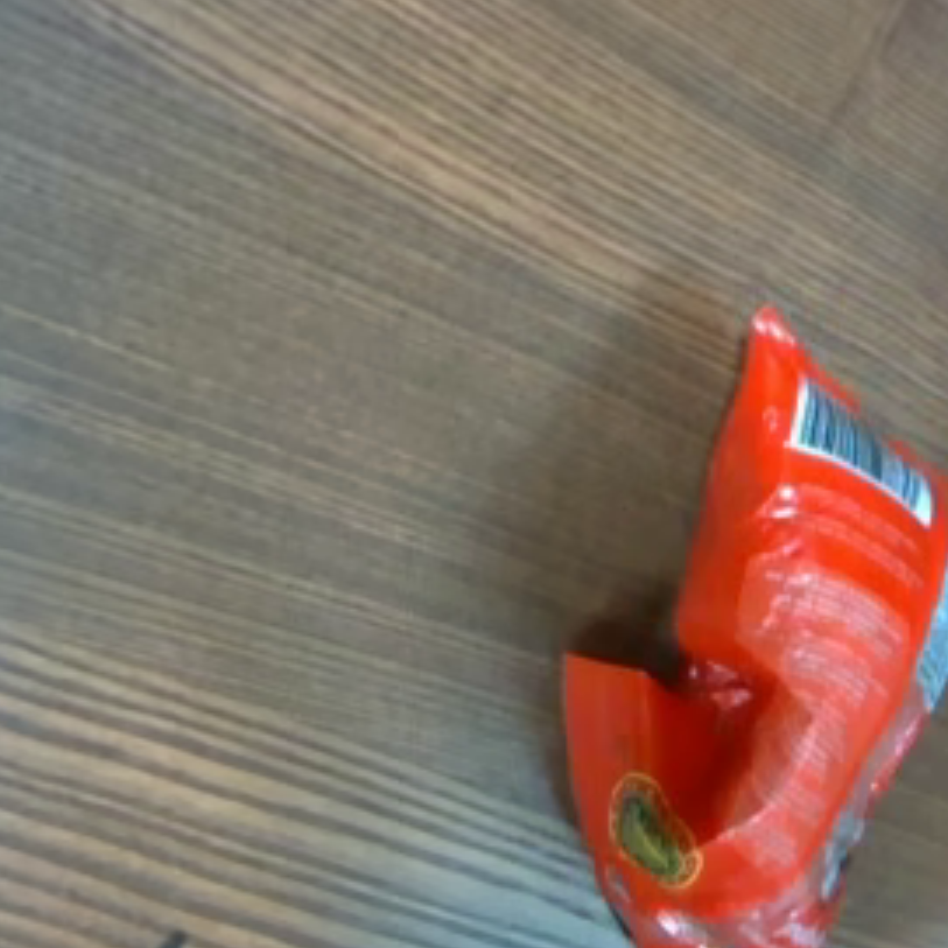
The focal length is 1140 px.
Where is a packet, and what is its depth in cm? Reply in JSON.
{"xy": [848, 554], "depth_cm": 24.3}
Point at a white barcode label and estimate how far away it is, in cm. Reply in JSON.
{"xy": [834, 435], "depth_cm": 25.1}
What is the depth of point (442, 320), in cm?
25.3
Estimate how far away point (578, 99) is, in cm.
25.0
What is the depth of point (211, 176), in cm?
23.2
